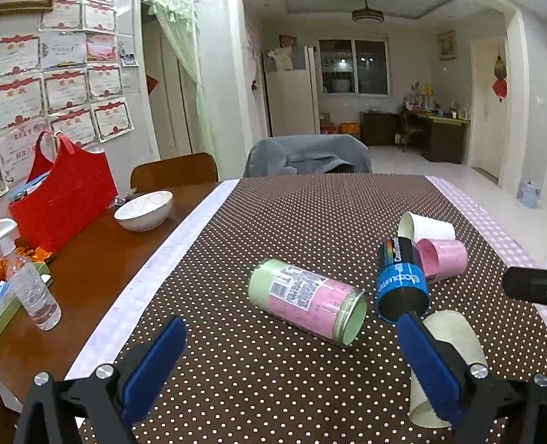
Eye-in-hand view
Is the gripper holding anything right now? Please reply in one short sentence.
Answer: No, the gripper's blue-padded fingers are open and not holding anything.
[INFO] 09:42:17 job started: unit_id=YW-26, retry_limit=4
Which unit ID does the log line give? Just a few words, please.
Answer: YW-26
As seen in the photo, which lies farther from the camera: the spot near 90,256 or the grey-covered chair near 309,157?
Answer: grey-covered chair
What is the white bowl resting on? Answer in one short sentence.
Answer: The white bowl is on the brown wooden tabletop.
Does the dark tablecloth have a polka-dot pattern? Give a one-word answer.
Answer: Yes
